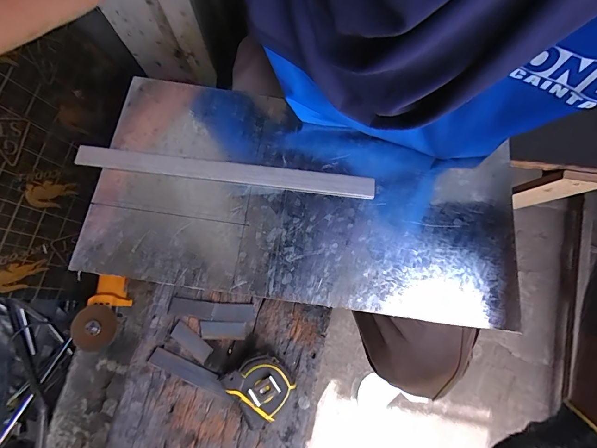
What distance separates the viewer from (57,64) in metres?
0.663

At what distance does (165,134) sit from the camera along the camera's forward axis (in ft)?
1.365

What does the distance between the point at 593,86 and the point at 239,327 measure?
1.407 ft

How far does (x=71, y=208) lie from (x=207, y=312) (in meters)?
0.506

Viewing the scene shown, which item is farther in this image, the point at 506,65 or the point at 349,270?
the point at 349,270

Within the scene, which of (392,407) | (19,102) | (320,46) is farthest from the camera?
(392,407)

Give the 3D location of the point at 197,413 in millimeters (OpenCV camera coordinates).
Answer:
(-131, 245, 432)

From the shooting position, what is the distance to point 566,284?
861mm

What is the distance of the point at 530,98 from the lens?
0.254 metres

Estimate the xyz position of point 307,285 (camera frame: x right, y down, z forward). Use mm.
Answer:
(10, 69, 371)

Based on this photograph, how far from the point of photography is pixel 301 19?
251mm

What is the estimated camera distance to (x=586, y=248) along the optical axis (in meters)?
0.849

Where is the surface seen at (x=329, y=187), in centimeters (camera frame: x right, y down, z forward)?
(3.8, -4.5, 40.8)

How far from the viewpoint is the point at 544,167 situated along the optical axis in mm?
644

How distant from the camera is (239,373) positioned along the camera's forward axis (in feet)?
1.340

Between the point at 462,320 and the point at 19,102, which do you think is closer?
the point at 462,320

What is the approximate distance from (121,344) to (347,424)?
55.4 cm

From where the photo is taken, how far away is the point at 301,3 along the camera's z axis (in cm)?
23.6

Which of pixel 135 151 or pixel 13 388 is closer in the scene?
pixel 135 151

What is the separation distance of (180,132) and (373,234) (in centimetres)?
27.1

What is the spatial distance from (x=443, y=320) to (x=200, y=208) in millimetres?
303

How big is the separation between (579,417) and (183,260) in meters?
0.383

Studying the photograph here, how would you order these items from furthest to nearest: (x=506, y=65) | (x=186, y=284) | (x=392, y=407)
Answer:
(x=392, y=407)
(x=186, y=284)
(x=506, y=65)
